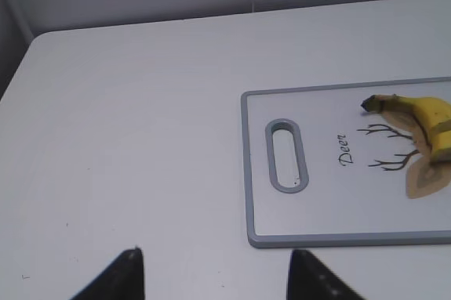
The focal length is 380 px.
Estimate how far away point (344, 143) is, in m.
0.434
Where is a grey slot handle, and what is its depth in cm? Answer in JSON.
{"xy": [276, 124], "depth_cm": 46.6}
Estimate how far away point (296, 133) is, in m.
0.452
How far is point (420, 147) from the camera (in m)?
0.418
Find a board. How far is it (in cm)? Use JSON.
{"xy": [365, 187], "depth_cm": 39.4}
